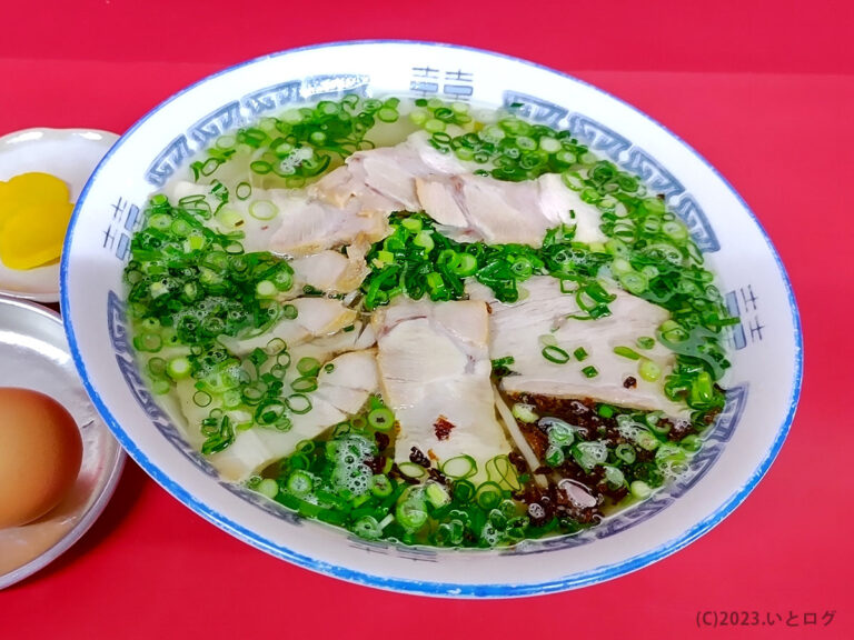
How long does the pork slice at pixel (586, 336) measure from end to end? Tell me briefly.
My estimate is 7 centimetres.
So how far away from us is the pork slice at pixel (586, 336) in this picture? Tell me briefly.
About 29 centimetres from the camera.
